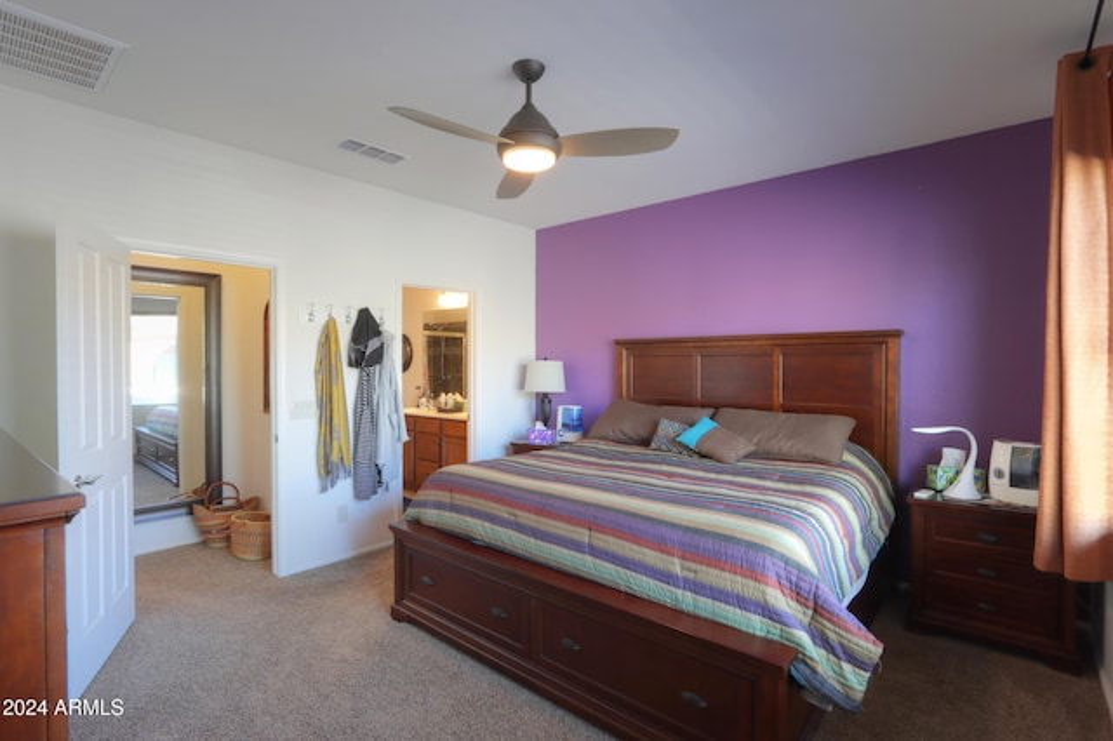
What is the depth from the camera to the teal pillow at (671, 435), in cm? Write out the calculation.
Edge pixels: (649, 445), (694, 453)
True size parallel to the image plane: about 30.4 cm
Apparent size = sqrt((694 - 649)^2 + (453 - 445)^2) = 46 px
Focal length: about 570 px
Distance = focal length * true size / apparent size = 570 * 30.4 / 46 = 376.7 cm
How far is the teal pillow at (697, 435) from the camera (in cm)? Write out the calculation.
Edge pixels: (711, 417), (683, 445)
True size parallel to the image plane: about 24.9 cm
Apparent size = sqrt((711 - 683)^2 + (445 - 417)^2) = 40 px
Distance = focal length * true size / apparent size = 570 * 24.9 / 40 = 354.8 cm
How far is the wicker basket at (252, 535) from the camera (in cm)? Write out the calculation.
Edge pixels: (251, 510), (251, 560)
True size parallel to the image plane: about 34.8 cm
Apparent size = 560 - 510 = 50 px
Distance = focal length * true size / apparent size = 570 * 34.8 / 50 = 396.7 cm
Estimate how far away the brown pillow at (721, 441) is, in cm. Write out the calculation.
Edge pixels: (704, 434), (746, 456)
True size parallel to the image plane: about 28.0 cm
Apparent size = sqrt((746 - 704)^2 + (456 - 434)^2) = 47 px
Distance = focal length * true size / apparent size = 570 * 28.0 / 47 = 339.6 cm
